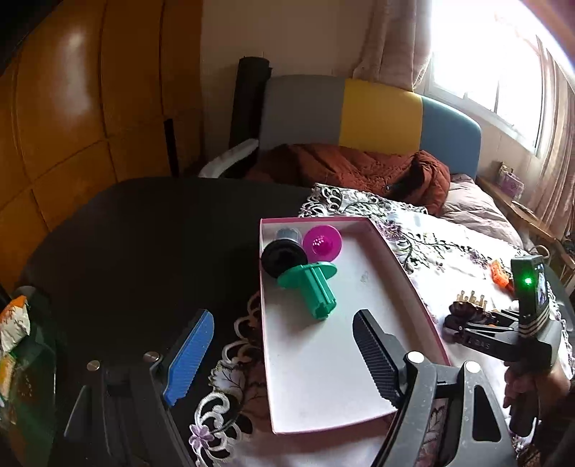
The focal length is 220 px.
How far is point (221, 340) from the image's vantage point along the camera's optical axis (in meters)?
0.227

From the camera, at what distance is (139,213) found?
43.5 centimetres

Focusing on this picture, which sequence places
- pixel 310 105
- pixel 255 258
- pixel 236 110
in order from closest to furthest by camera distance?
pixel 255 258, pixel 310 105, pixel 236 110

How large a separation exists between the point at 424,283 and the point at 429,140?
0.860 meters

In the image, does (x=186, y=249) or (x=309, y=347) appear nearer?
(x=309, y=347)

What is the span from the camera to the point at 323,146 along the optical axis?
2.612 feet

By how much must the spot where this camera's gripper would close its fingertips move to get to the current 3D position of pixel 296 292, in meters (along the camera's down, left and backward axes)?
(0.018, -0.017, -0.147)

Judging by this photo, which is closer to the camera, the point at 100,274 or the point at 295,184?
the point at 100,274

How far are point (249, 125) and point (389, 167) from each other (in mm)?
729

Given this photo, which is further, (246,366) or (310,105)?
(310,105)

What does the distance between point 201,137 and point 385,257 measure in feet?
4.545

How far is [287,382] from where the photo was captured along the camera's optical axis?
190 mm

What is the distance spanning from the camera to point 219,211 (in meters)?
0.436

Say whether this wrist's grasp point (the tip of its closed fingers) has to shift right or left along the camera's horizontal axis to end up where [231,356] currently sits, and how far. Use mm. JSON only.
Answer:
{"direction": "left", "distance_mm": 54}

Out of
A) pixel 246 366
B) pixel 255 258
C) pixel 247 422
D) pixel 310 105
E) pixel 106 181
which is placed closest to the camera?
pixel 247 422

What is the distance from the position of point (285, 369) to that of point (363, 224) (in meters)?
0.272

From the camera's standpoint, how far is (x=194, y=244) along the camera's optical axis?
0.354 metres

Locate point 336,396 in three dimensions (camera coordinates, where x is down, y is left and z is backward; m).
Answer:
(0.142, -0.053, -0.177)

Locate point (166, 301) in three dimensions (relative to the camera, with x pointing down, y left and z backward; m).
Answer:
(0.067, 0.156, -0.262)

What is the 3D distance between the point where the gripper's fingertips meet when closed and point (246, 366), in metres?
0.117

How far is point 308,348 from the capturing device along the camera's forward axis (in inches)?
8.63

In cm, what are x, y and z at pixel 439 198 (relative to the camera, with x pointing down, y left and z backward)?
(-17.9, -53.8, -60.7)

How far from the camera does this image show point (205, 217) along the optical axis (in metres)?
0.419

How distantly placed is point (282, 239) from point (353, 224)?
0.157m

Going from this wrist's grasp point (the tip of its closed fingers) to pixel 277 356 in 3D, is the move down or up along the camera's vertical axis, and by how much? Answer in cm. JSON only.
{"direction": "down", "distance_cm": 7.5}

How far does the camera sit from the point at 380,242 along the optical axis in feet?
1.075

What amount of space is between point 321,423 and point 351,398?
4.0 cm
